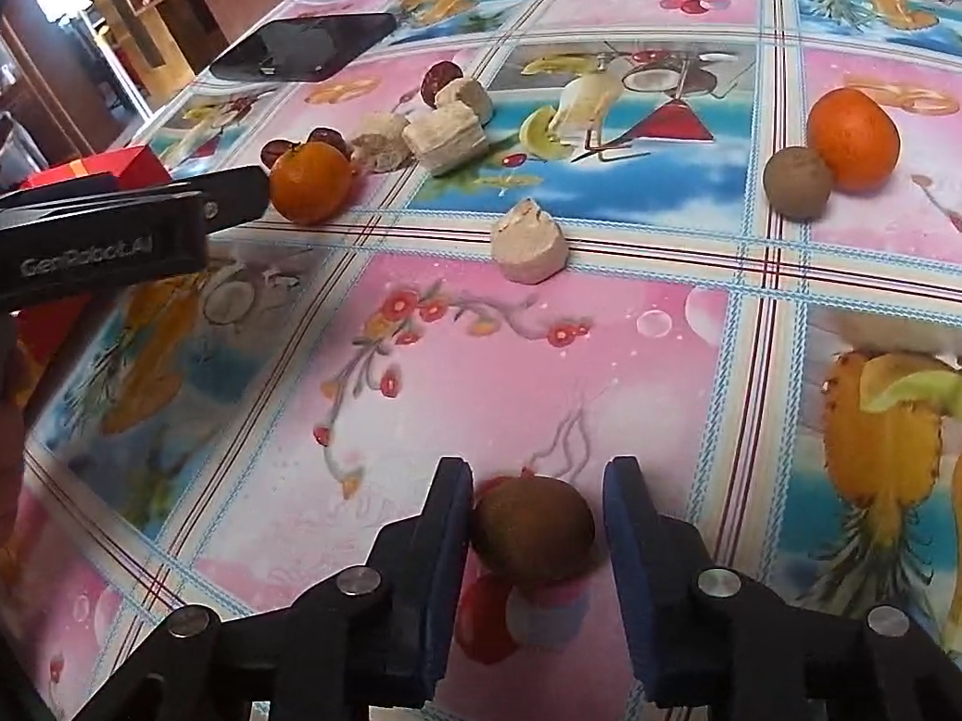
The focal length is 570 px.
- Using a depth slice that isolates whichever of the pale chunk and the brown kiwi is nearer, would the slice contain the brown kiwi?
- Yes
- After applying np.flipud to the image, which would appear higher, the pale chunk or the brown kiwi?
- The brown kiwi
